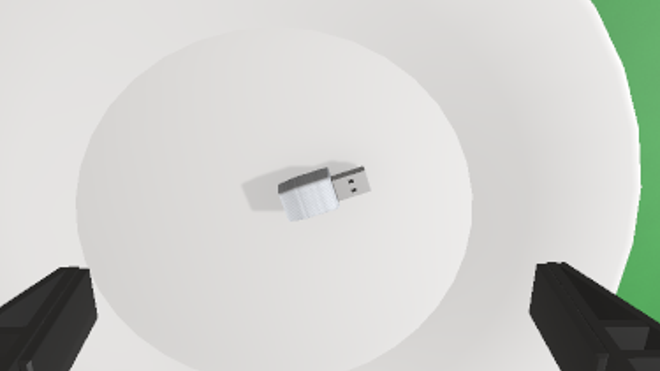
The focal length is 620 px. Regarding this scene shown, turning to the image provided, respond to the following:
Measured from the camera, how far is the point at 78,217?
0.720ft

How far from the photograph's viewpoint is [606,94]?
200 millimetres

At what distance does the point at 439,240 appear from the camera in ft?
0.77

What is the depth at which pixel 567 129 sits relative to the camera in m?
0.21

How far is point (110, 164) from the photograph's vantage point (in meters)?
0.21

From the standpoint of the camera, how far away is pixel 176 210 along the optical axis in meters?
0.22

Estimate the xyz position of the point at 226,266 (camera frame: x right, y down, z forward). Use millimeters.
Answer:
(-39, 30, 232)

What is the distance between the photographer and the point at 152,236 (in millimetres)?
225

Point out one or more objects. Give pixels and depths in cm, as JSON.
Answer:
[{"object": "plate", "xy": [178, 139], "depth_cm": 21.1}, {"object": "plug", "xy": [321, 192], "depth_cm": 21.2}]

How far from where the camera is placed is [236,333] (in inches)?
9.59

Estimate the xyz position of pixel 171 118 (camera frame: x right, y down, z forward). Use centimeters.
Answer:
(-5.3, -2.2, 20.8)
